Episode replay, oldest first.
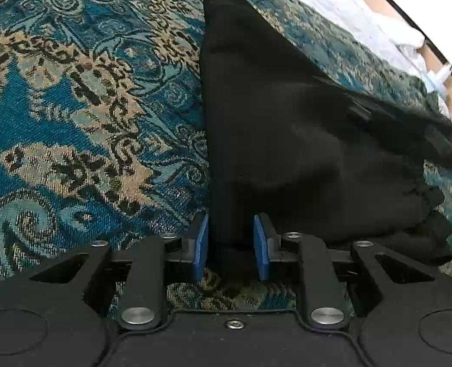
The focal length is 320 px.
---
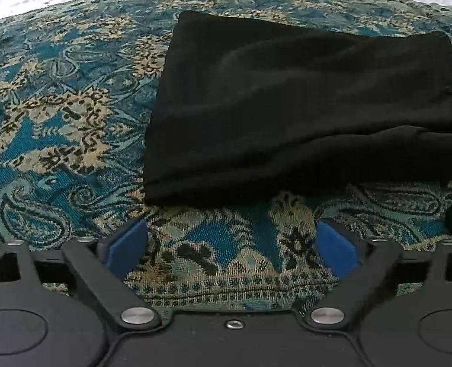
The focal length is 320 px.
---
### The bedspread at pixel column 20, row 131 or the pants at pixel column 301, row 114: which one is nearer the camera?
pants

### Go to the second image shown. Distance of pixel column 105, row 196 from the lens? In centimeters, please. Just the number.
18.6

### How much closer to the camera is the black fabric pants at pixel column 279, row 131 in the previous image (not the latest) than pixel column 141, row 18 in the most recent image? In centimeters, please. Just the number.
20.1

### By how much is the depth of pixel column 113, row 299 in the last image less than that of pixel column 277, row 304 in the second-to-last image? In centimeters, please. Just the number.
10.7

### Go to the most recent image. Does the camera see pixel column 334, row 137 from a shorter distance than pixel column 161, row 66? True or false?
True

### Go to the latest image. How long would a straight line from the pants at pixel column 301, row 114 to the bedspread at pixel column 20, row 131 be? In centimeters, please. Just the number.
22.6

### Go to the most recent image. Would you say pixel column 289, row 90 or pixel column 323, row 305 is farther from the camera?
pixel column 289, row 90

